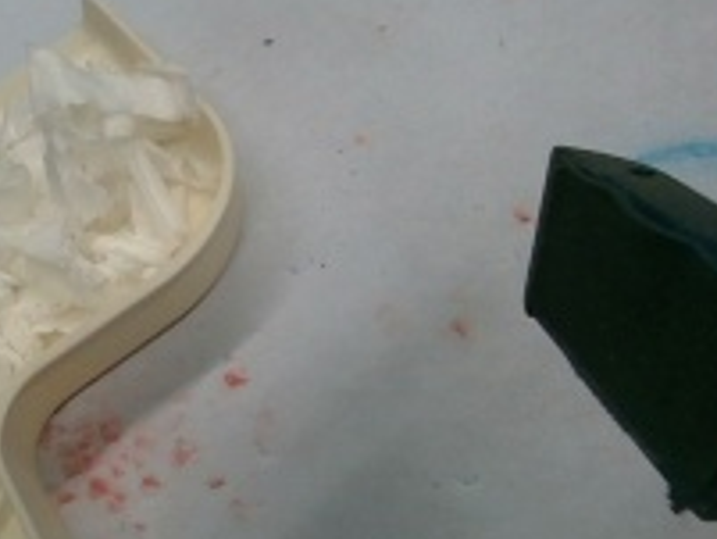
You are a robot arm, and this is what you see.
Which has the lower depth value, the spot at [576, 440] or the spot at [483, 144]? The spot at [576, 440].
Tell me which of the spot at [508, 105] and the spot at [276, 355] sits nearer to the lens. The spot at [276, 355].
Camera-wise, the spot at [647, 269] or the spot at [133, 351], which is closer? The spot at [647, 269].
Let me know the depth of the spot at [162, 148]. About 0.169 metres.
So how far is the spot at [162, 148] from the spot at [647, 269]? About 0.112 metres.
